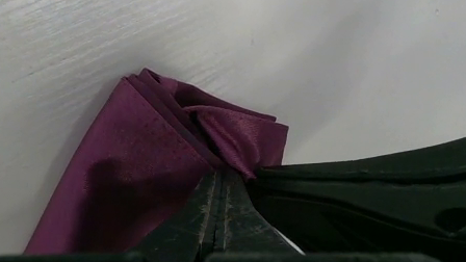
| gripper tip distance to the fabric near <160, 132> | 29 millimeters |
